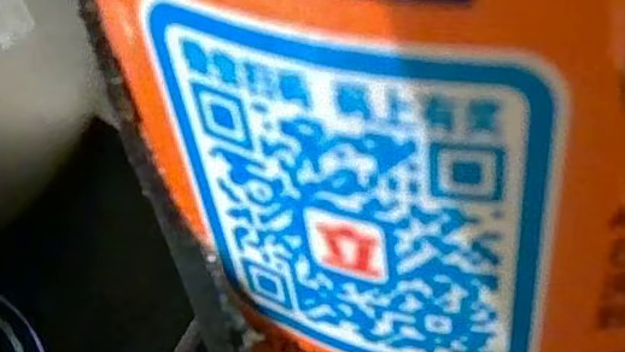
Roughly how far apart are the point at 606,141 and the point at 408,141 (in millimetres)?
11

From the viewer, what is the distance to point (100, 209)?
12.73 inches

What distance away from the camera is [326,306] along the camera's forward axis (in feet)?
0.185

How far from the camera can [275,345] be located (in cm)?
6.2

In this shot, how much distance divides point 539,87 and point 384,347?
2.3cm

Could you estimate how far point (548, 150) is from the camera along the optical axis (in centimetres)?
4.5

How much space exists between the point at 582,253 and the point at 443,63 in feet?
0.053

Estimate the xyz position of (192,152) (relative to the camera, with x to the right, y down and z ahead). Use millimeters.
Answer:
(-8, -1, 55)

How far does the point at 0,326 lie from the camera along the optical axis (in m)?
0.276

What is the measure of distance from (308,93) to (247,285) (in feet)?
0.062

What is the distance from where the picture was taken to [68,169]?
13.19 inches

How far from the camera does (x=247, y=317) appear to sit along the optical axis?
0.205 ft

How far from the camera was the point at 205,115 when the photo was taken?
0.170 feet

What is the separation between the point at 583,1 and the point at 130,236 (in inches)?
11.32

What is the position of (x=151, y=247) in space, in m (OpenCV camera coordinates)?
(-0.061, 0.028, 0.310)

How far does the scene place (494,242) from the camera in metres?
0.049

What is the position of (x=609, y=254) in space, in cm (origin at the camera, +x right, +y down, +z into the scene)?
(1.9, 0.5, 4.9)
